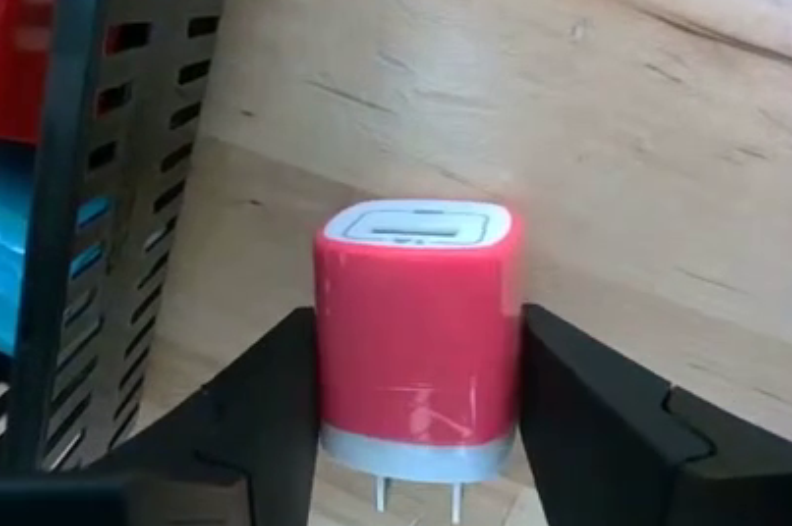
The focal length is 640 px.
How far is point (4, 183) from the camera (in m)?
0.098
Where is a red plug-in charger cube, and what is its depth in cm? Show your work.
Location: (417, 340)
Endpoints: (319, 359), (519, 362)
Size in pixels = √((519 - 319)² + (362 - 359)²) = 200 px
Real size ≈ 2.9 cm
Distance = focal length × real size / size in pixels = 640 × 2.9 / 200 = 9.3 cm
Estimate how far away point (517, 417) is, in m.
0.096
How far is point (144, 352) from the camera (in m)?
0.126
